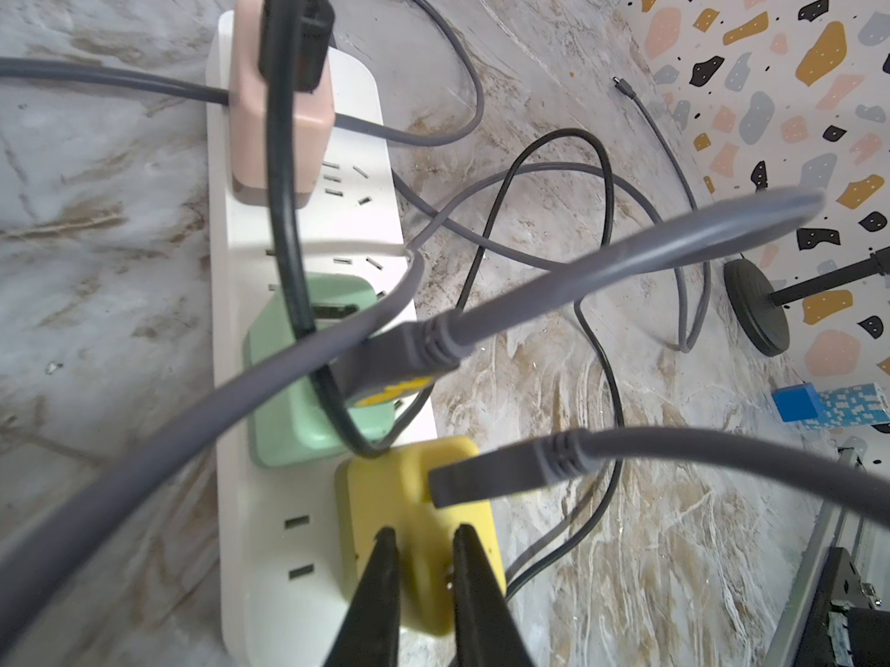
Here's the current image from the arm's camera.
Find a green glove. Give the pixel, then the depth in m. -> Not in view
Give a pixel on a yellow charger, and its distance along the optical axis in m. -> <389, 493>, 0.101 metres
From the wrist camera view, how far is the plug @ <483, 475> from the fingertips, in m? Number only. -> 0.027
